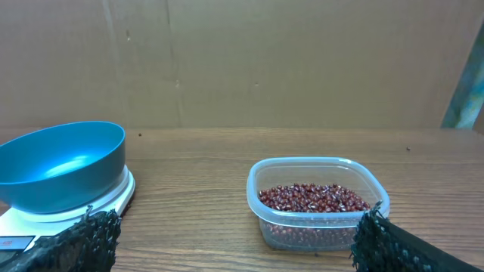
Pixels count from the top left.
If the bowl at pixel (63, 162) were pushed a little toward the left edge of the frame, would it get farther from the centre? yes
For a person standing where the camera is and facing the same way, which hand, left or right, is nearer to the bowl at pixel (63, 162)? left
